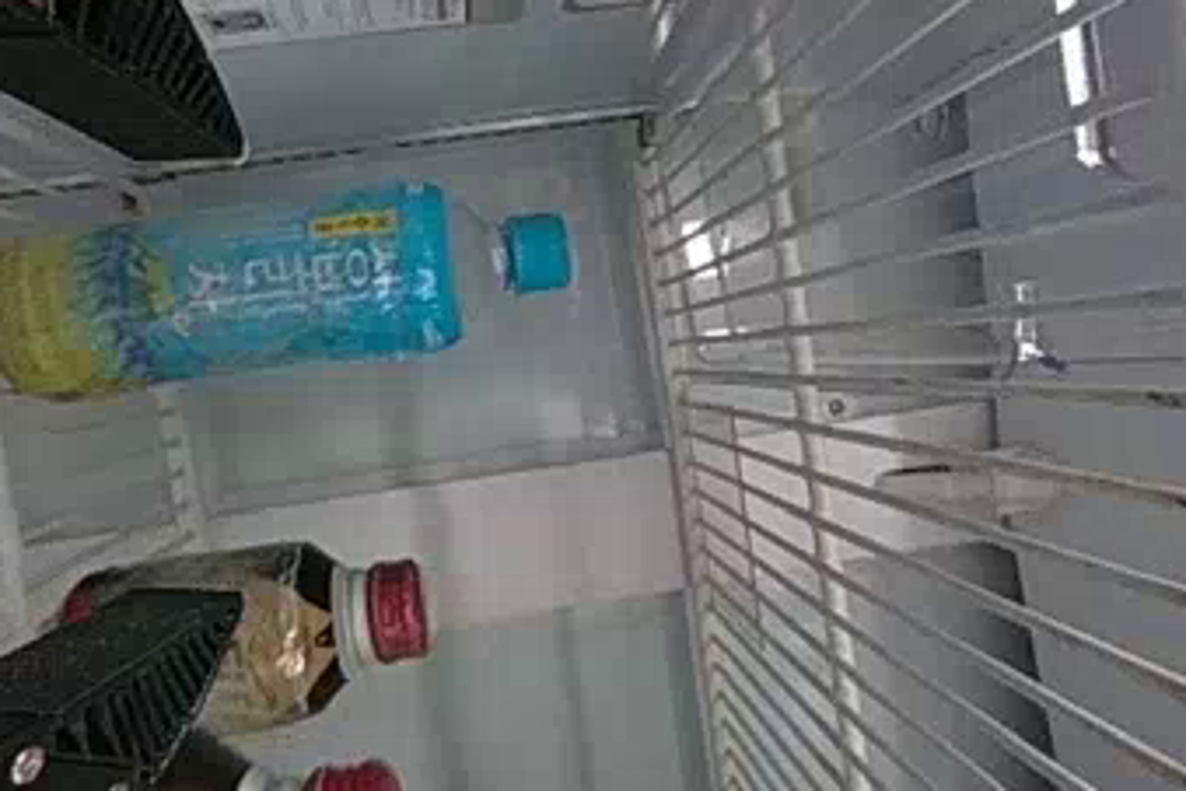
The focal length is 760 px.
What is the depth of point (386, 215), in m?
0.267
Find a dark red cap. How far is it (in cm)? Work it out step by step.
Pixel: (393, 582)
Edge pixels: (388, 566), (405, 659)
Apparent size = √((405 − 388)² + (659 − 566)²) = 95 px
Actual size ≈ 3.4 cm
Distance = focal length × actual size ÷ apparent size = 760 × 3.4 ÷ 95 = 27.2 cm
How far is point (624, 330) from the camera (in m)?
0.450
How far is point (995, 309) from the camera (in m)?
0.159
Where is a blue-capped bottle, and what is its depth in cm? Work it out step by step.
Pixel: (187, 295)
Edge pixels: (268, 209), (290, 362)
Apparent size = √((290 − 268)² + (362 − 209)²) = 155 px
Actual size ≈ 5.5 cm
Distance = focal length × actual size ÷ apparent size = 760 × 5.5 ÷ 155 = 27.0 cm
